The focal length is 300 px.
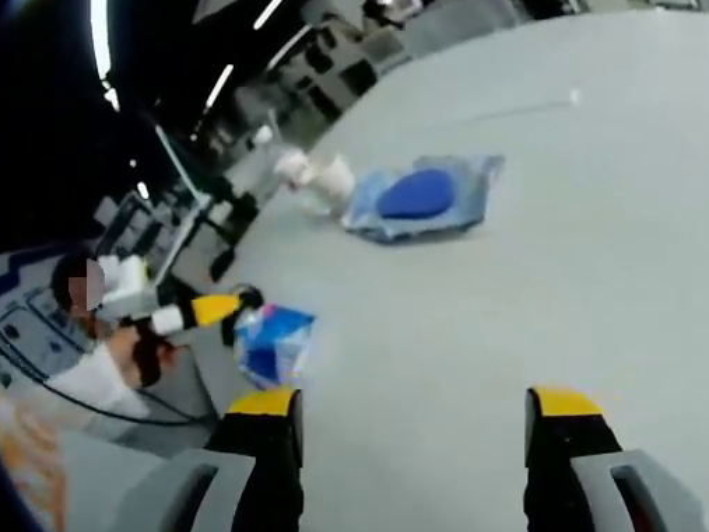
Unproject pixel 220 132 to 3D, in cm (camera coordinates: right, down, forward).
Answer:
(-214.4, -198.5, 389.5)

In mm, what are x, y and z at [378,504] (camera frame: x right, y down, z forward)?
(8, 175, 165)

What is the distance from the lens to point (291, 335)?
1.008 feet

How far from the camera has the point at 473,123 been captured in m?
0.370

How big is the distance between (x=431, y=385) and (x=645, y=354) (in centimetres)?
15.2

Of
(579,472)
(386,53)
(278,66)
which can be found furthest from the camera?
(278,66)

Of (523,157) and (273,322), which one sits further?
(273,322)

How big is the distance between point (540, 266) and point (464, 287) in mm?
65

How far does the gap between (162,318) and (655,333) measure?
408 mm

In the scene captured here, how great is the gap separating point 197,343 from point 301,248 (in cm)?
34.4

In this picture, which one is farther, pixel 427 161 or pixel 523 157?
pixel 427 161

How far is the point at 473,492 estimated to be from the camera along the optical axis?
0.438ft

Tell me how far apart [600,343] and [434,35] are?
1.158 meters

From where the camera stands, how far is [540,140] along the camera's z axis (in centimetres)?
26.3

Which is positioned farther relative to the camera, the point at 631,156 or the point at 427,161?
the point at 427,161

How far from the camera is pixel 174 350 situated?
12.21 inches

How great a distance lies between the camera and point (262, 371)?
1.112ft

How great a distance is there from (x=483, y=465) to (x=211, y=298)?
279mm

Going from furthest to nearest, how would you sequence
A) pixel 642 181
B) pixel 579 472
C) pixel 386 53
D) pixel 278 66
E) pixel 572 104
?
pixel 278 66 → pixel 386 53 → pixel 572 104 → pixel 642 181 → pixel 579 472

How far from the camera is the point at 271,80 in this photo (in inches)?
143.79

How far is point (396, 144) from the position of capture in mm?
481

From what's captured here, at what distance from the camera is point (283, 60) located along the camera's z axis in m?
3.427

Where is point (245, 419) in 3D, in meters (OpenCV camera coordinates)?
(-0.038, 0.050, 0.084)
